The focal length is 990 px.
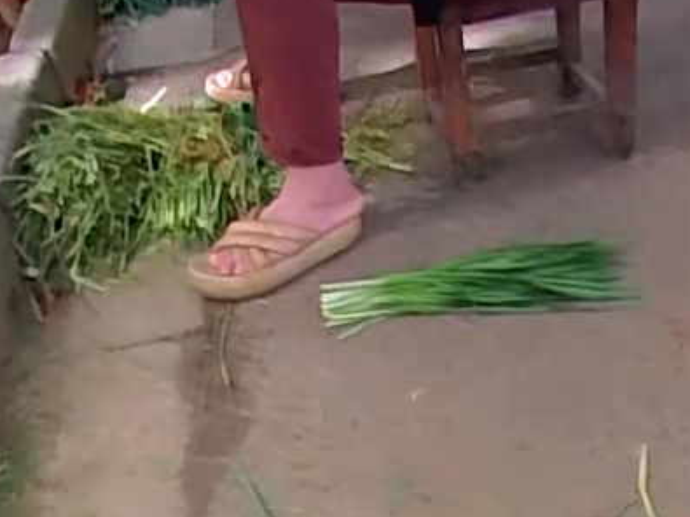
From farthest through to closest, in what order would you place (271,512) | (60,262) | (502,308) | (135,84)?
(135,84) → (60,262) → (502,308) → (271,512)

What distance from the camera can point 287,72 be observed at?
1.38 meters

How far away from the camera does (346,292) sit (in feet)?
4.03

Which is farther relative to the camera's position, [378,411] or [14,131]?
[14,131]

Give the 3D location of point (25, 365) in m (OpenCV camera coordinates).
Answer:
(-0.395, 0.135, 1.282)

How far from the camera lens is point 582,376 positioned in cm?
109.3

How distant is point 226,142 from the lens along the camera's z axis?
1.59m

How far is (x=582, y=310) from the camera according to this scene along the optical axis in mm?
1199

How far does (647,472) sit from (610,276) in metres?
0.33

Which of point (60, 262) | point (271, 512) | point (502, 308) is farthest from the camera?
point (60, 262)

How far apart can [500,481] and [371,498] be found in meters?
0.13

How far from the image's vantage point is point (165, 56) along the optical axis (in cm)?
209.0

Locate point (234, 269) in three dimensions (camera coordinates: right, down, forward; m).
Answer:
(-0.141, 0.016, 1.310)

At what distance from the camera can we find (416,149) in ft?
5.19

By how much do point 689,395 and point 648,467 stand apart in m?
0.12

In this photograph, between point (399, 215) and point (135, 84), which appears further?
point (135, 84)

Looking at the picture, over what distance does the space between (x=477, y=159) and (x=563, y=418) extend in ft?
1.64

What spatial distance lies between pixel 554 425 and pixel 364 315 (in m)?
0.31

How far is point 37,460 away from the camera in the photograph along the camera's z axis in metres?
1.13

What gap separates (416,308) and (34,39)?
99.3cm

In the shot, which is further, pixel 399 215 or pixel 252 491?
pixel 399 215

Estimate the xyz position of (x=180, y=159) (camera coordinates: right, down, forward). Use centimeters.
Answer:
(-25.0, -15.2, 157.4)

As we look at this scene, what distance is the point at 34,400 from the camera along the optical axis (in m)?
1.21
